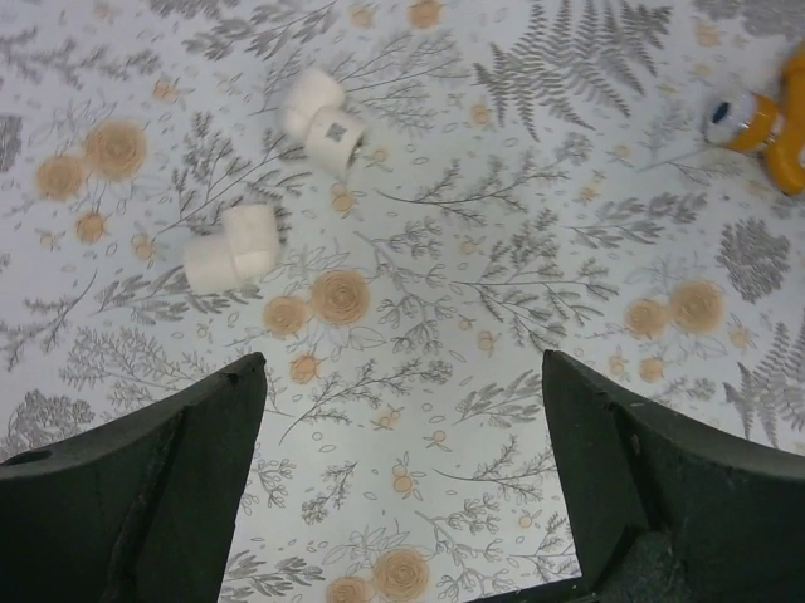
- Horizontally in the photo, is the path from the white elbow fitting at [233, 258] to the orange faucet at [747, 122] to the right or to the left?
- right
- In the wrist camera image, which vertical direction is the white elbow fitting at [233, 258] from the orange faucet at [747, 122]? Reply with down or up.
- down
